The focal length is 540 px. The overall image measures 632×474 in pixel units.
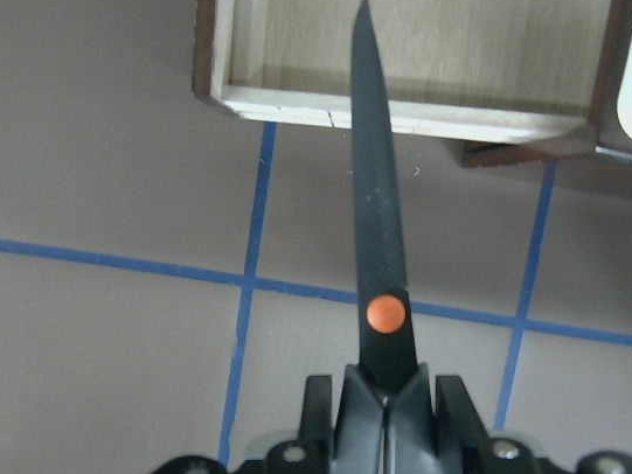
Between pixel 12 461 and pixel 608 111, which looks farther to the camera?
pixel 12 461

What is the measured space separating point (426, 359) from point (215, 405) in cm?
18.4

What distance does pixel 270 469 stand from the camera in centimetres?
10.9

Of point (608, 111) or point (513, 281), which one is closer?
point (608, 111)

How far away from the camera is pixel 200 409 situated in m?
0.456

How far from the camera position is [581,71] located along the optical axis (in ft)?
1.052

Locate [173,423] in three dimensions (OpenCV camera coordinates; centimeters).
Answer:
(-12.0, 15.7, 45.6)

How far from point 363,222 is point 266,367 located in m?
0.327

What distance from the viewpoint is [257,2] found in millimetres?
313

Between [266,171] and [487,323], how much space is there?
0.230 metres

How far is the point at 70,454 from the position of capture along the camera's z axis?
455 mm

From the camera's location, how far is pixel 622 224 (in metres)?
0.460

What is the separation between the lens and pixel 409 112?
1.002ft

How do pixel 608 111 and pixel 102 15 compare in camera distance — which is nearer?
pixel 608 111

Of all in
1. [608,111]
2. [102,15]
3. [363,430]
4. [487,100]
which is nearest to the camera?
[363,430]

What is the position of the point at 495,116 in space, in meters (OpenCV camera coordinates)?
(0.100, -0.067, 0.297)

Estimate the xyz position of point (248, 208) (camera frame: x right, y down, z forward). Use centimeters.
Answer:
(-5.5, -2.3, 44.7)

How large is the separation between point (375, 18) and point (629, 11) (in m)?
0.138

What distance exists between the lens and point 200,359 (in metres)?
0.453

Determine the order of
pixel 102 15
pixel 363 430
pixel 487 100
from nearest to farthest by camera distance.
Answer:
pixel 363 430 → pixel 487 100 → pixel 102 15

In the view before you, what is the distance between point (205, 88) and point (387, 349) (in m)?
0.209

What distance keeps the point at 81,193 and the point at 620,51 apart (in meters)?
0.385

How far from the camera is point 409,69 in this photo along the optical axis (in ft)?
1.056
